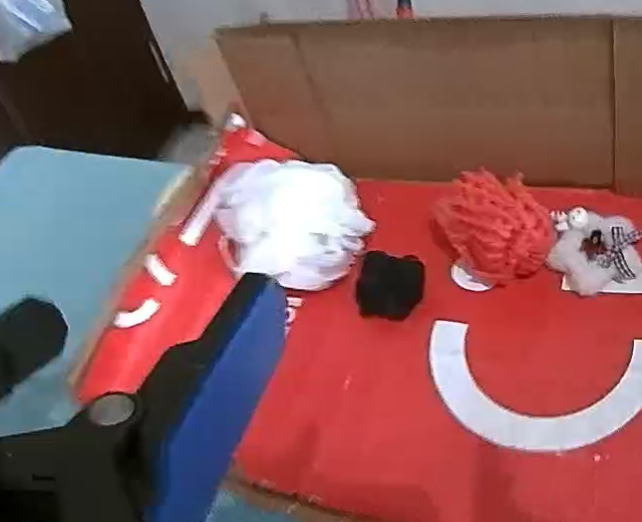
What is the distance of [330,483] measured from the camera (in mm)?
327

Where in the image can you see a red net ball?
[490,224]

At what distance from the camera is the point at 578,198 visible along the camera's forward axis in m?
0.40

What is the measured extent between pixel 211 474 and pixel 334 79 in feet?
1.18

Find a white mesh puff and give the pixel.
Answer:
(291, 219)

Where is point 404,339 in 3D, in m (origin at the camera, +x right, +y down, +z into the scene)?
(0.049, 0.048, 0.374)

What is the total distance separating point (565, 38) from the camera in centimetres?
31.5

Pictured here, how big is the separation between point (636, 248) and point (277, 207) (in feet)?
0.76

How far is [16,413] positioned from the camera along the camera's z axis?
17.16 inches

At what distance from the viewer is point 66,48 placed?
1509 millimetres

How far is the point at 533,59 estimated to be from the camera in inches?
13.24

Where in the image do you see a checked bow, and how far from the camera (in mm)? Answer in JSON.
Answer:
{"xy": [600, 254], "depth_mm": 350}

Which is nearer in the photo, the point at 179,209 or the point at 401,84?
the point at 401,84

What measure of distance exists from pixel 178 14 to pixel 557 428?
66.49 inches

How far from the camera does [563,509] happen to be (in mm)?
275

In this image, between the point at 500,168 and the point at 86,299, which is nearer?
the point at 500,168

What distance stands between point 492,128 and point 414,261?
4.13 inches

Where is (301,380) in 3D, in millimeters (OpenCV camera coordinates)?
(-14, 74, 379)

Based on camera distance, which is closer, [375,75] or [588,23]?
[588,23]

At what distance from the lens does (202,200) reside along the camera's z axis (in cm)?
44.7
